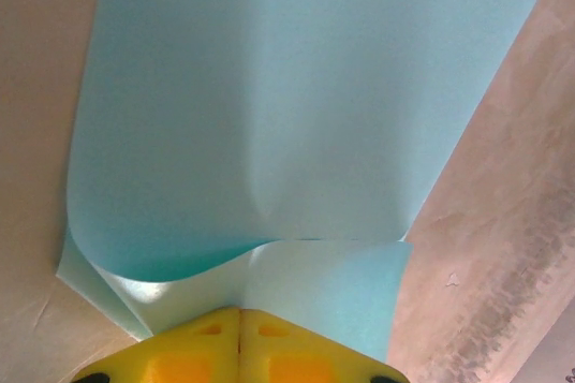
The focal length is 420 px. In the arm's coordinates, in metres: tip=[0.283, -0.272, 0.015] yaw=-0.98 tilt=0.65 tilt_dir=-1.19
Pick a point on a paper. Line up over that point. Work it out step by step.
Paper: pixel (291, 69)
Spot straight below the gripper: (234, 324)
Offset right in the picture ≈ 0.012 m
Offset up in the picture ≈ 0.057 m
Picture right, in the arm's axes = (cos(yaw), sin(yaw)) = (cos(-0.98), sin(-0.98)) = (0.557, -0.830)
Picture up, in the arm's axes = (-sin(yaw), cos(yaw)) = (0.830, 0.557)
Move = offset right × picture right + offset up × picture up = 0.012 × (0.557, -0.830) + 0.057 × (0.830, 0.557) = (0.054, 0.022) m
Target = tip + move = (0.283, -0.272) + (0.054, 0.022) = (0.337, -0.250) m
Length of the move = √(0.054² + 0.022²) = 0.058 m
Already lined up (within 0.02 m)? 0.058 ≥ 0.02, so no
